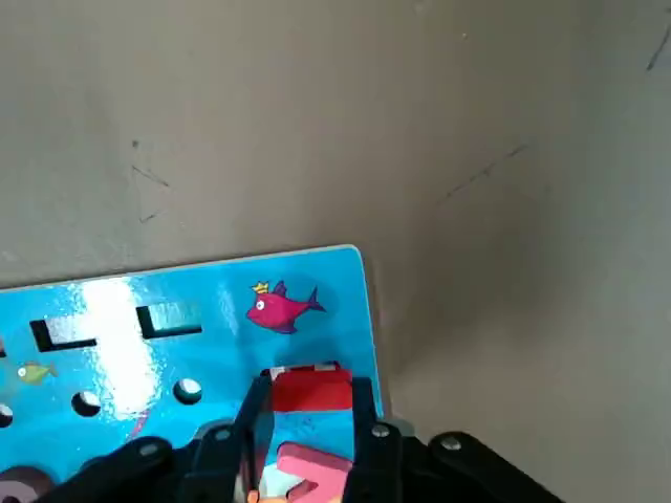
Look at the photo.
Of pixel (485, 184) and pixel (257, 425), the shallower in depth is pixel (257, 425).
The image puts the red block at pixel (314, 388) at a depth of 15.5 centimeters.
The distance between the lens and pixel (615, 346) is 17.0 centimeters.
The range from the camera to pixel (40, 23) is 14.3 centimeters.
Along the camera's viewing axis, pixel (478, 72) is 14.6 centimeters out.
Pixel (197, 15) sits 14.3 centimeters from the camera.
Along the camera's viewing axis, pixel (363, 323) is 16.4 centimeters out.
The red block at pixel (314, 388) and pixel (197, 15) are 14.2 centimeters apart.
